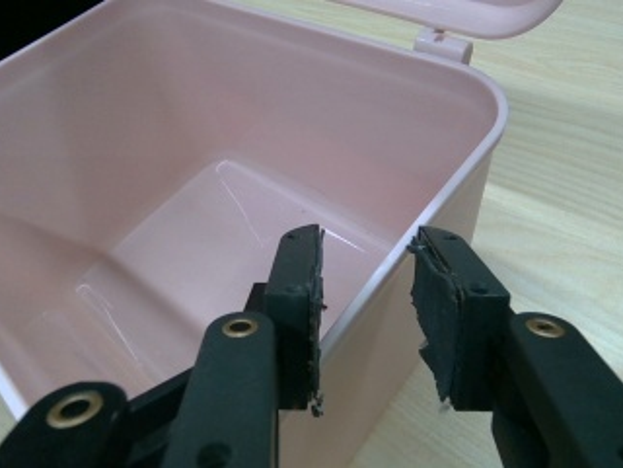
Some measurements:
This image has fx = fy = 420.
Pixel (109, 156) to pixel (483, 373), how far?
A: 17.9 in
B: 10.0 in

B

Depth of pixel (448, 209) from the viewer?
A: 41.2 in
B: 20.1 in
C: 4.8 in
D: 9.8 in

C

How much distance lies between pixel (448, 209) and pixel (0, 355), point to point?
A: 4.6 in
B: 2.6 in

A

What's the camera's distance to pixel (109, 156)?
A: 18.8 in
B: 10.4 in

B

